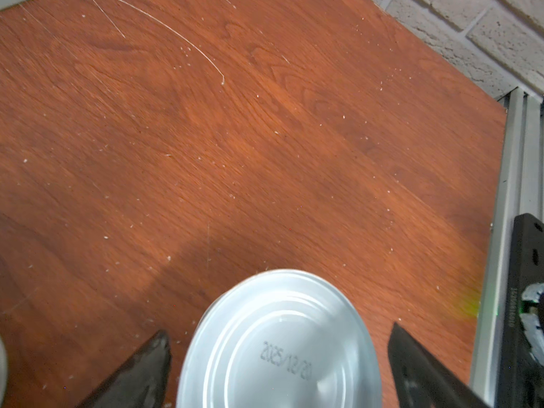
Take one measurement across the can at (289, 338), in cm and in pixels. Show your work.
Actual span ≈ 7.1 cm
Edge pixels: (192, 338), (370, 338)
Span in the image = 370 - 192 = 178 px
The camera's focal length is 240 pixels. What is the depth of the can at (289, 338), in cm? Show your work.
Depth = focal length · actual span / span in the image = 240 · 7.1 / 178 = 9.6 cm
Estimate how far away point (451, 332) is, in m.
0.186
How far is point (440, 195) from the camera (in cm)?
23.4
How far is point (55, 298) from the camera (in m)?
0.124
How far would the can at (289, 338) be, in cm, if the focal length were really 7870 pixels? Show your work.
Depth = focal length · actual span / span in the image = 7870 · 7.1 / 178 = 313.9 cm
